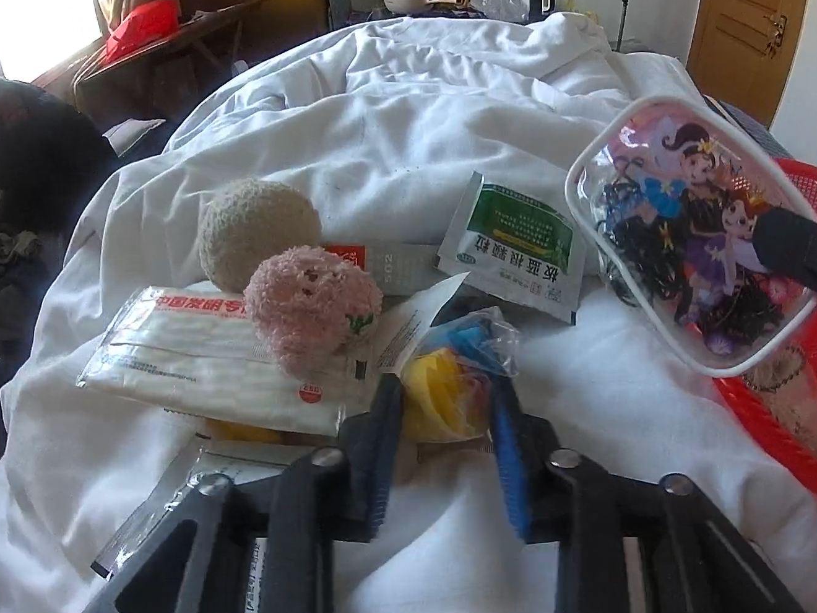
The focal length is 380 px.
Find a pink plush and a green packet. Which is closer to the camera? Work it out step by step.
Pink plush: pixel (310, 301), depth ≈ 12.3 cm
Green packet: pixel (519, 251), depth ≈ 19.8 cm
Compare the depths: 12.3 < 19.8
Answer: pink plush
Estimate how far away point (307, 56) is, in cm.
65.1
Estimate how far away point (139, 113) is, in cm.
125.8
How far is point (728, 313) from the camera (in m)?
0.10
